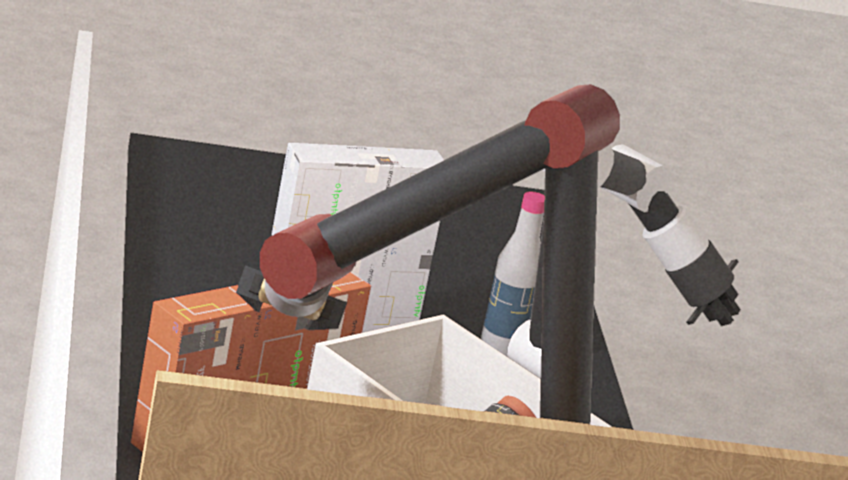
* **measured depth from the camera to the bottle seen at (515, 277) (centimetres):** 348
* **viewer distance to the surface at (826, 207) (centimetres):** 653
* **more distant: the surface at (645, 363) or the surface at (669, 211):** surface at (645, 363)
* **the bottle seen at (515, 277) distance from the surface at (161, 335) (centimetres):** 58
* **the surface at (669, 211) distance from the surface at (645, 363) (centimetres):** 211
